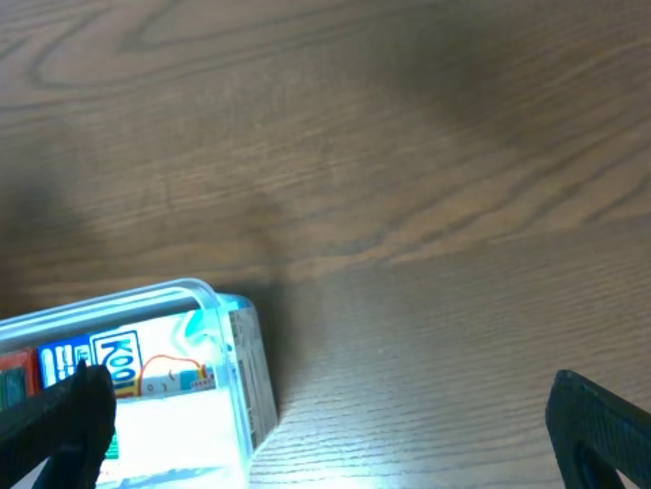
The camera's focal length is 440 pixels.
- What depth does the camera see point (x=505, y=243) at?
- 317 mm
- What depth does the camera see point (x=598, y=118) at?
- 312 mm
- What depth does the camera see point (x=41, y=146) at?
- 414 mm
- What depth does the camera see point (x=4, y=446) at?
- 65 mm
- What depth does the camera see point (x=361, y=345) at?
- 331 mm
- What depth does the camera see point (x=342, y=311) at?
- 337 mm
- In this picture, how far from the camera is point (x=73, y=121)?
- 409 mm
